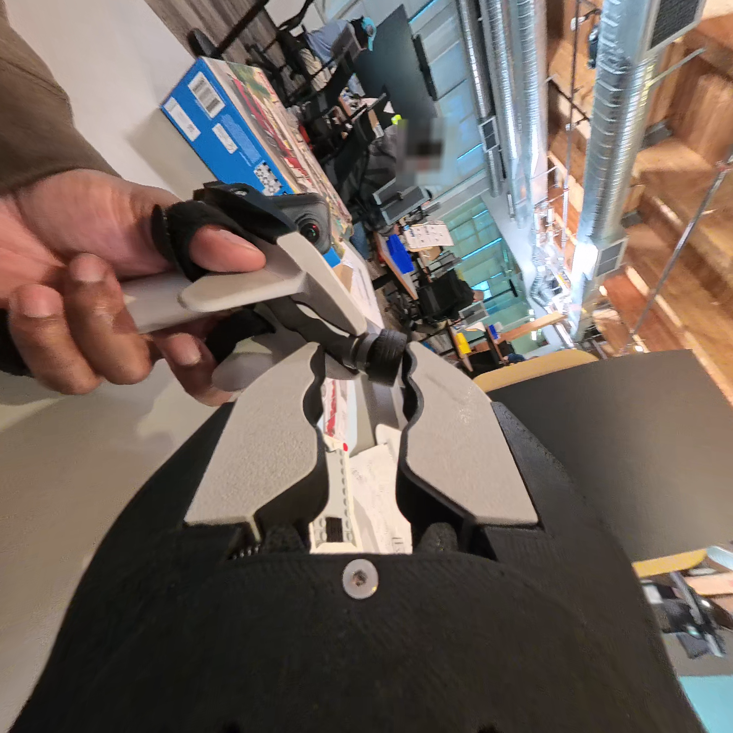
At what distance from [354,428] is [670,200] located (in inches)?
164.65

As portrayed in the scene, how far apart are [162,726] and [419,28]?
23.092 ft

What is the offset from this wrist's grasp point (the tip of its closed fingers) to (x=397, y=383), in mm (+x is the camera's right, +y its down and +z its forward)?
(73, 47, 574)

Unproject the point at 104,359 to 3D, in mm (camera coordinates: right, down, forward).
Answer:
(-116, -3, 136)

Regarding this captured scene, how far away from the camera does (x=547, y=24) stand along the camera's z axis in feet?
12.521

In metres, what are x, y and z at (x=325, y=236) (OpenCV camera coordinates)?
(-0.033, -0.102, 0.241)

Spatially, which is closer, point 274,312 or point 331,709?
point 331,709

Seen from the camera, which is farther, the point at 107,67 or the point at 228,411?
the point at 107,67

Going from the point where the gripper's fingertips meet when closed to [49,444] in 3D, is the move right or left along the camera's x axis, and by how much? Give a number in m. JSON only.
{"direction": "left", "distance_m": 0.169}

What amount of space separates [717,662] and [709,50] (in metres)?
7.175

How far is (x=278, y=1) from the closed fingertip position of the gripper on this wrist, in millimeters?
6160

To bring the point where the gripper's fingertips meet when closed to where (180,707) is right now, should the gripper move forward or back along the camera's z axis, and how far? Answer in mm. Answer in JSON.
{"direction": "back", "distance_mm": 106}

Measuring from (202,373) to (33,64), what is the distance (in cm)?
16.2

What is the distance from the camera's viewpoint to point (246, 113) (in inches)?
14.45

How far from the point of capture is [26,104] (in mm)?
131

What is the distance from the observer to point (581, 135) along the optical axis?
13.325 ft

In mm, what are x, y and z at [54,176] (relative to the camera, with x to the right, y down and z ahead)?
(-131, -80, 129)

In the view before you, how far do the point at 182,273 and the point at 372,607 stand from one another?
0.137 metres

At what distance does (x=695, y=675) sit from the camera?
14.108 feet

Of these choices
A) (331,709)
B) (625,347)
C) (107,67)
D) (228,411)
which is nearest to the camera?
(331,709)

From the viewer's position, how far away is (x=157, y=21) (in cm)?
42.8

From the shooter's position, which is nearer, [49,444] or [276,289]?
[276,289]

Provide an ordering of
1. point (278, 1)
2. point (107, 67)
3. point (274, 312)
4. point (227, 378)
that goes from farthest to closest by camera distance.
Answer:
point (278, 1)
point (107, 67)
point (274, 312)
point (227, 378)

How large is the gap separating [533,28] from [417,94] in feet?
4.804

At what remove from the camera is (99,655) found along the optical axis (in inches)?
1.77

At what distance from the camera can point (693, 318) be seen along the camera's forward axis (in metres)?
3.531

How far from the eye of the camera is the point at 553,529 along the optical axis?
61mm
